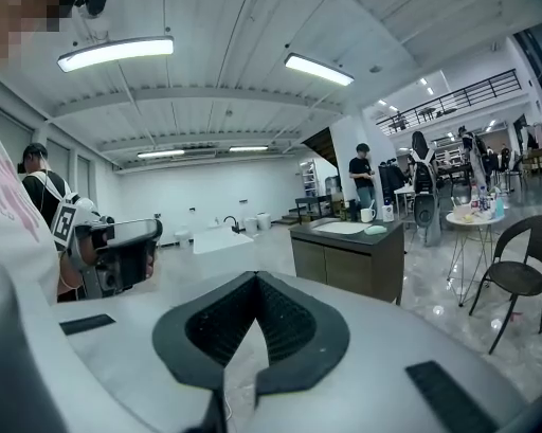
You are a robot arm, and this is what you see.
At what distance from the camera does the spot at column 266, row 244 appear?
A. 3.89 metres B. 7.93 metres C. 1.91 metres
A. 3.89 metres
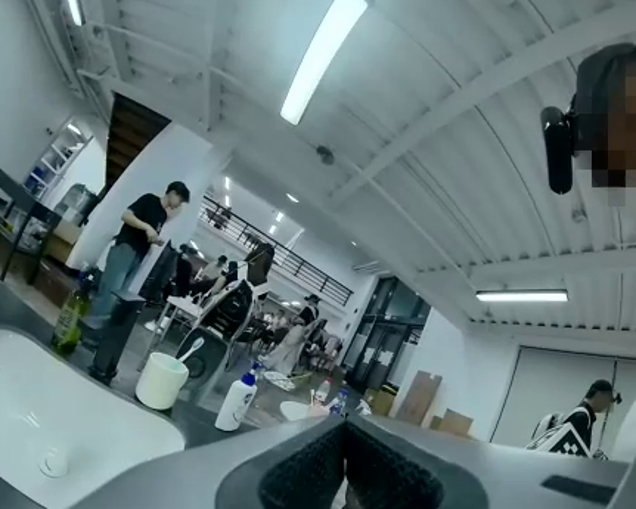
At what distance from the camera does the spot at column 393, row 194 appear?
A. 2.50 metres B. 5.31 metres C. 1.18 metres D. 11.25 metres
A. 2.50 metres
